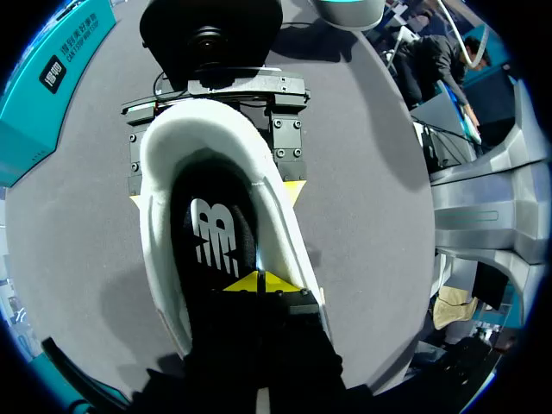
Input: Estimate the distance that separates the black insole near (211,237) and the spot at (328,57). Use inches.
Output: 12.1
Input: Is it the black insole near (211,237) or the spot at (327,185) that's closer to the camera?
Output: black insole near (211,237)
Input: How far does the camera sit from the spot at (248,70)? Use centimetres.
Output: 9.2
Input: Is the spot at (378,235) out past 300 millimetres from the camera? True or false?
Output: False
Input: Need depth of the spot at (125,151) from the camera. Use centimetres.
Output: 14.3
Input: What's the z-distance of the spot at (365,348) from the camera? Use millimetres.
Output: 186
